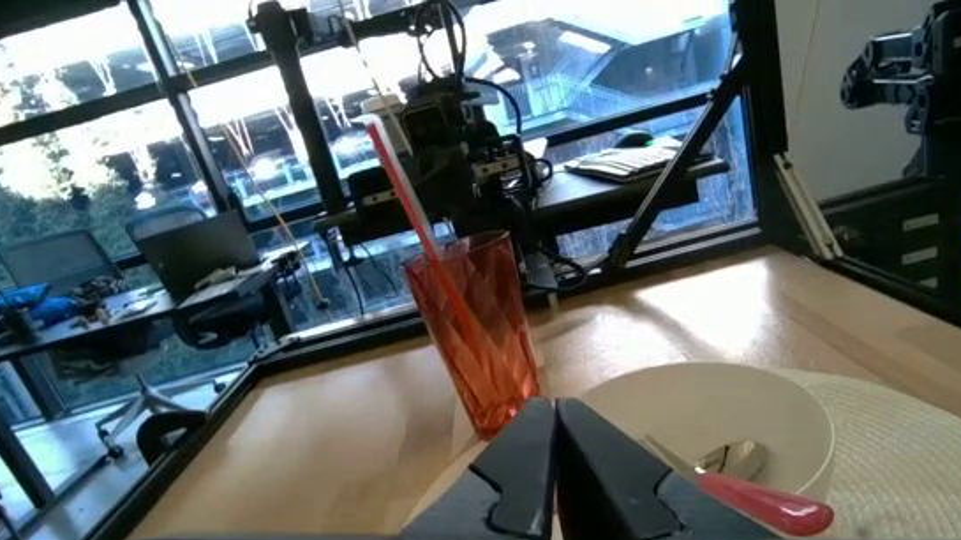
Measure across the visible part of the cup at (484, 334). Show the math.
Actual size ≈ 7.4 cm
Edge pixels: (438, 350), (526, 321)
Size in pixels = sqrt((526 - 438)^2 + (350 - 321)^2) = 93 px
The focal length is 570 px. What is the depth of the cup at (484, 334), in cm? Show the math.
Depth = focal length * actual size / size in pixels = 570 * 7.4 / 93 = 45.4 cm
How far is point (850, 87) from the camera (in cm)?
64.9
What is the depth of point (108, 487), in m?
2.530
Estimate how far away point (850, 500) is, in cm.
31.2
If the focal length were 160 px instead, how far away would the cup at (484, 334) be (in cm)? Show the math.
Depth = focal length * actual size / size in pixels = 160 * 7.4 / 93 = 12.7 cm
